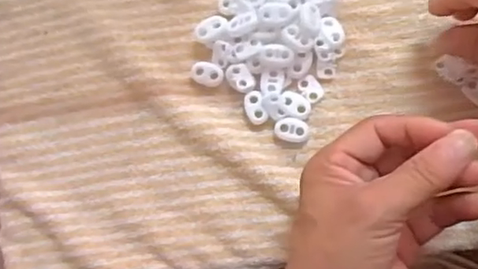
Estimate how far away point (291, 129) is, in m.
0.364
